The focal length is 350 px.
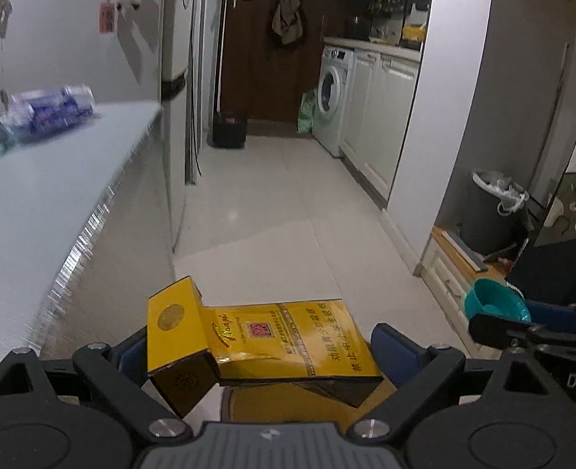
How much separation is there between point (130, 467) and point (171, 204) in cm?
129.4

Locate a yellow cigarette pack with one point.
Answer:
(270, 344)

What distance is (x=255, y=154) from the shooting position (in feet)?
8.027

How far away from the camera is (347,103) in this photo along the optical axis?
2.297 meters

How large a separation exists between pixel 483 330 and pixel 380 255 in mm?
1453

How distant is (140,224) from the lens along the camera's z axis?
34.2cm

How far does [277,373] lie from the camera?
0.107 metres

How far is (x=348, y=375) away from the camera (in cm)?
11.1

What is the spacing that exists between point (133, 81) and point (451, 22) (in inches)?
47.94

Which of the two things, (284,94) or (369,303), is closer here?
(369,303)

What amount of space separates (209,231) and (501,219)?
1.232 metres

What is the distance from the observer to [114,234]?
25.2 cm

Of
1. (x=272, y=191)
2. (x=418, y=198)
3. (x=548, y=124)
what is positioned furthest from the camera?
(x=272, y=191)

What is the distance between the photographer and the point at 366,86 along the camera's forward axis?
6.531 feet

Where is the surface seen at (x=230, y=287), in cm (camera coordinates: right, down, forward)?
(-21.3, 19.7, 126.6)

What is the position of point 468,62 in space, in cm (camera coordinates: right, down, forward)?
(67.6, -63.7, 104.5)

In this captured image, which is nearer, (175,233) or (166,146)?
(166,146)

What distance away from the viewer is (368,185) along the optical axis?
2.071 metres
